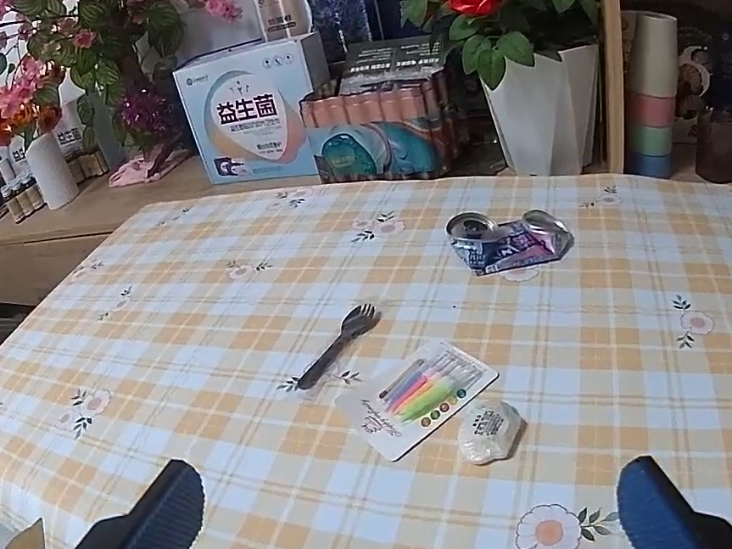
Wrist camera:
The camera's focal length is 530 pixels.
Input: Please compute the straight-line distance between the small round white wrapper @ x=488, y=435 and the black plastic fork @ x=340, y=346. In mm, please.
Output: 169 mm
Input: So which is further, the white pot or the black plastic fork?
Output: the white pot
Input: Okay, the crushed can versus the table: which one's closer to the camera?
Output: the table
